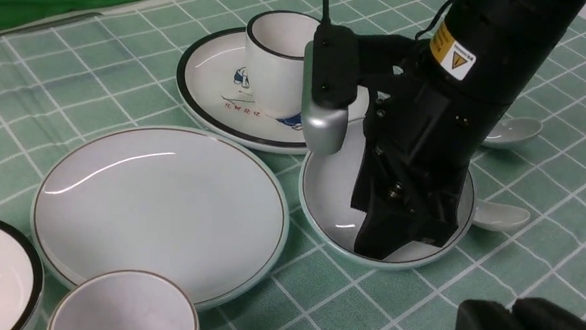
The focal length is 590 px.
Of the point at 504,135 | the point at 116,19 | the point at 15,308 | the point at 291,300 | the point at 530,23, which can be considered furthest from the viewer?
the point at 116,19

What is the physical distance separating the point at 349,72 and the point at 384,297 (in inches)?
7.08

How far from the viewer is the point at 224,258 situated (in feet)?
1.342

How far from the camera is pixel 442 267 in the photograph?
1.485 ft

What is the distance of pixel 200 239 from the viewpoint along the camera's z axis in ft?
1.385

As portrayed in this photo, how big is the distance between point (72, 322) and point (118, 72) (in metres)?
0.319

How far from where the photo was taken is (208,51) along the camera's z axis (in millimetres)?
587

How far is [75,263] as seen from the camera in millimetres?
380

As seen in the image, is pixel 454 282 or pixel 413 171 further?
pixel 454 282

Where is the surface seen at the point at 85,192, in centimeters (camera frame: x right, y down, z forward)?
(-15.3, 2.0, 43.0)

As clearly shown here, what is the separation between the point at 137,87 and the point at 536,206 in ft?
1.233

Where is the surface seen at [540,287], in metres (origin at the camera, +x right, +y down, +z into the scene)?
(0.189, 0.094, 0.454)

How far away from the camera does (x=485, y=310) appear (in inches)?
4.25

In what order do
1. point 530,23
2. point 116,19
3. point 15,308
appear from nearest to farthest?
point 530,23, point 15,308, point 116,19

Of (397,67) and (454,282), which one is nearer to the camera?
(397,67)

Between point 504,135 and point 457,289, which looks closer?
point 457,289

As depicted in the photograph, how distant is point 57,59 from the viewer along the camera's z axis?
56.1 centimetres

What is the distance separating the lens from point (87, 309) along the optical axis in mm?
307

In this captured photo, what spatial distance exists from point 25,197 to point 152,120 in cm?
13.3

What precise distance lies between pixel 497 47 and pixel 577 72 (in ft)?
1.560

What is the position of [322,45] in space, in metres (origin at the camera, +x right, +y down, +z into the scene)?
(0.017, -0.067, 0.336)

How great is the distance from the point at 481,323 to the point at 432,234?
254 mm

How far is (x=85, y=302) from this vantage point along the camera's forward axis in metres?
0.304
